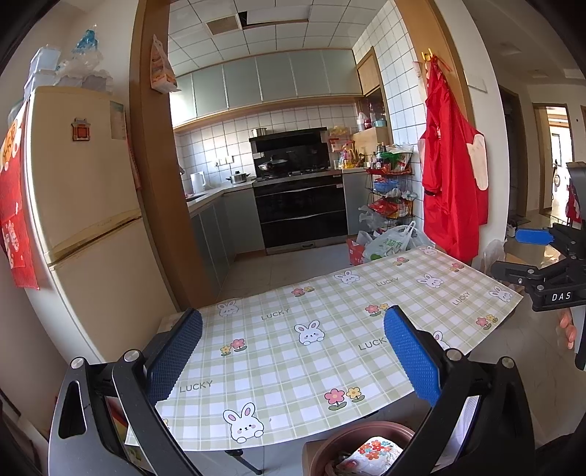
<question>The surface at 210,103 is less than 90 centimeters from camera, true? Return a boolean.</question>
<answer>false</answer>
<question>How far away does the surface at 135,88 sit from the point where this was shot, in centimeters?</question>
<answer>Looks like 61.9 centimeters.</answer>
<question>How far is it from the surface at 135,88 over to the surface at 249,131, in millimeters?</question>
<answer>My estimate is 2053 millimeters.</answer>
